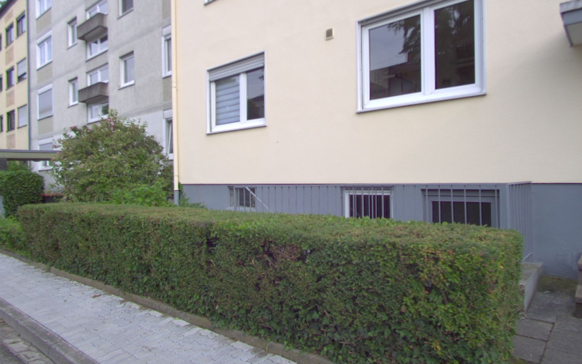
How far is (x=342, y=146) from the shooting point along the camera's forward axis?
6020 millimetres

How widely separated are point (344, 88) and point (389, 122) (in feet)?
3.19

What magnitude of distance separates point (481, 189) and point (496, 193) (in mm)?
616

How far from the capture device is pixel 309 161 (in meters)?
6.42

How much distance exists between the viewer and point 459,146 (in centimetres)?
487

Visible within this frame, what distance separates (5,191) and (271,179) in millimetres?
8278

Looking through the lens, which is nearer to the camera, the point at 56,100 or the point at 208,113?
the point at 208,113

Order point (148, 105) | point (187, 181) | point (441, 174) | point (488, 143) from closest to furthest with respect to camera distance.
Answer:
point (488, 143)
point (441, 174)
point (187, 181)
point (148, 105)

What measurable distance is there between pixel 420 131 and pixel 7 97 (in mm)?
28922

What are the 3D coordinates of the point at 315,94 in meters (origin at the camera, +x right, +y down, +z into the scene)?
(0.41, -1.42, 6.34)

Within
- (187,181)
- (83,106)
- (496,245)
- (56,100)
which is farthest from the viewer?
(56,100)

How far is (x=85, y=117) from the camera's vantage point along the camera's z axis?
17048mm

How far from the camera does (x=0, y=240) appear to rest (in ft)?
26.1

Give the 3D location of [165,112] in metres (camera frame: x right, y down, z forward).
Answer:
(-4.24, -2.29, 12.83)

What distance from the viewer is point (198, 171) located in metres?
8.41

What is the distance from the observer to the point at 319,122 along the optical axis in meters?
6.27

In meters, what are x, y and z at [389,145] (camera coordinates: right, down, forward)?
(1.42, -0.51, 5.50)

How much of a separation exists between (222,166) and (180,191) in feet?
5.29

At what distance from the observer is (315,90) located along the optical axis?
635 cm

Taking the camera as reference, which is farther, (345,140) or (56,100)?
(56,100)

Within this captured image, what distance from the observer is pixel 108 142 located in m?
8.83

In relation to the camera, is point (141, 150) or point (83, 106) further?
point (83, 106)

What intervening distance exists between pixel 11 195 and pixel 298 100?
29.3 feet
